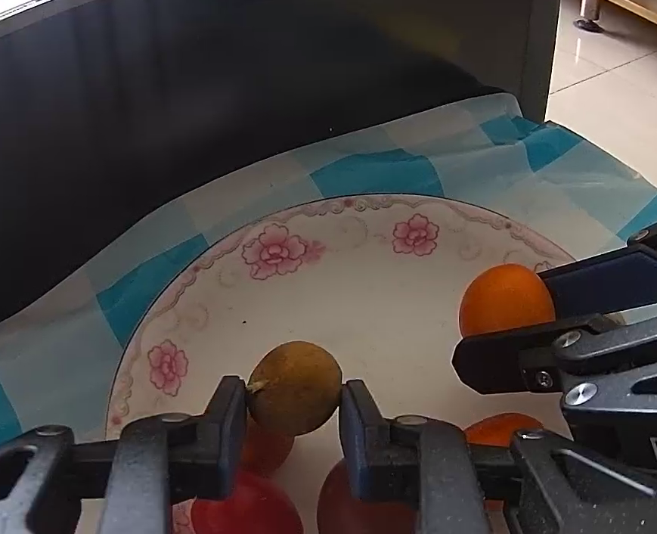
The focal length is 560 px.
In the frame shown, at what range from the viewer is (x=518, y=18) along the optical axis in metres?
0.296

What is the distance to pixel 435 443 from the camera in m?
0.100

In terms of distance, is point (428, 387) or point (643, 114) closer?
point (428, 387)

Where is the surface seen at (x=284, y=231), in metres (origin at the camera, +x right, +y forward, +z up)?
(-0.018, 0.232, 0.014)

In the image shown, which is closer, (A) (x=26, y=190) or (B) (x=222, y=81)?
(A) (x=26, y=190)

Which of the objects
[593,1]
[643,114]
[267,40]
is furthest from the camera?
[593,1]

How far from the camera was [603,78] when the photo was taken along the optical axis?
3.122 feet

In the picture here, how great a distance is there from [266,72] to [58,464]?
0.631 feet

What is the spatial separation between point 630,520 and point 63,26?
0.663 feet

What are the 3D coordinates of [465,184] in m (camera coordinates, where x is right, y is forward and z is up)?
(0.067, 0.269, 0.040)

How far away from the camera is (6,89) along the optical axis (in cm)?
16.7

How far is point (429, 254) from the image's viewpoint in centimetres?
23.2

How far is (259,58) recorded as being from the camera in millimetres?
226

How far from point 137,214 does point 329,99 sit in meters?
0.106

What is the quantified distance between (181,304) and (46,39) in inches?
4.36

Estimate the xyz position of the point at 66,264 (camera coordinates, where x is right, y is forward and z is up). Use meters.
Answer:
(-0.118, 0.235, 0.001)

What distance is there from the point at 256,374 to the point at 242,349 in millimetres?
68

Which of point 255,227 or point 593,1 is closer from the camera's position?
point 255,227

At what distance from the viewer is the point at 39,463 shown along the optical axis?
0.078 meters

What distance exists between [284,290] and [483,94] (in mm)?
188

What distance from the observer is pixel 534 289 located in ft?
0.541

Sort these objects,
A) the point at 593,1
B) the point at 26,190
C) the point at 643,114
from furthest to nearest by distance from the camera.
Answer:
the point at 593,1 > the point at 643,114 > the point at 26,190

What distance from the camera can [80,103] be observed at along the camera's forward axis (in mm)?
190
